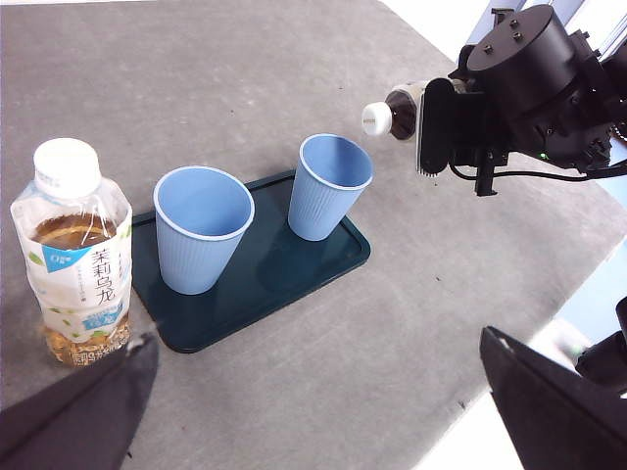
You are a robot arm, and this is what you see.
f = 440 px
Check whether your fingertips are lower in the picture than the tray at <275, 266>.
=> yes
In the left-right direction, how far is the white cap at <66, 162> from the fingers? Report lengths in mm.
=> 138 millimeters left
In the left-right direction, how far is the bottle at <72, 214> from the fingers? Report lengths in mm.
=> 145 millimeters left
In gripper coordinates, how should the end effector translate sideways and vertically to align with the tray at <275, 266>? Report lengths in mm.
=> 53 millimeters left, 142 millimeters down
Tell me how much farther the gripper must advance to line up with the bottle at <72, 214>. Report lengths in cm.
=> 14.3 centimeters
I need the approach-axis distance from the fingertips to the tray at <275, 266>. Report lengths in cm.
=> 36.1 centimeters
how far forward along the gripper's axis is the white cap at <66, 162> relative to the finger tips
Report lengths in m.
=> 0.135 meters
